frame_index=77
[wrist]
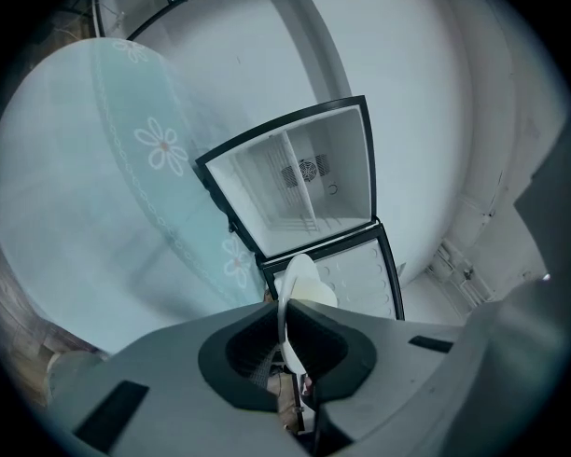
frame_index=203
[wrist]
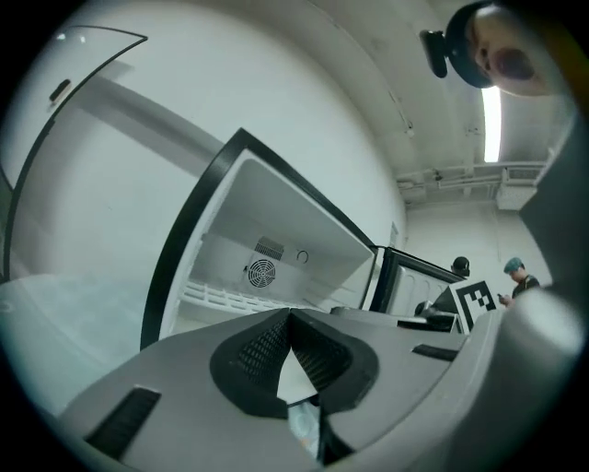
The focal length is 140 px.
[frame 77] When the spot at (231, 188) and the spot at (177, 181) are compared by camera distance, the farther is the spot at (231, 188).
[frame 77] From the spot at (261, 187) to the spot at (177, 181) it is 13.5 inches.
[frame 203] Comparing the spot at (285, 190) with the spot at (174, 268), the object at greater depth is the spot at (285, 190).
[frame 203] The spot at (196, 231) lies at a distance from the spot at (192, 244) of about 0.6 inches.
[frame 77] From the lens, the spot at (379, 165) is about 32.2 inches away.
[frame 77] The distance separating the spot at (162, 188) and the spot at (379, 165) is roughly 44.4 inches.
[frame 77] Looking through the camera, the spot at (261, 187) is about 22.2 inches away.
